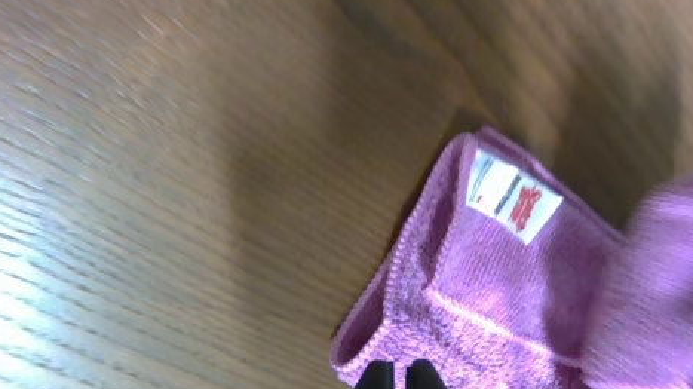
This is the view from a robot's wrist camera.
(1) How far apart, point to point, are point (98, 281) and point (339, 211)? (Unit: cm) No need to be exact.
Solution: The distance is about 8cm.
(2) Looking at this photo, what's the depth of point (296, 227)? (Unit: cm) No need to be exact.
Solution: That's 17cm.
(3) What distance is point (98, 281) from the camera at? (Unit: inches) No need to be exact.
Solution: 6in from the camera.
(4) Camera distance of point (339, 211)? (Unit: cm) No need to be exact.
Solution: Roughly 18cm.
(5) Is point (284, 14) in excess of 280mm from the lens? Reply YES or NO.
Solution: NO
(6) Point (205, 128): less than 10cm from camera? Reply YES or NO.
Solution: NO
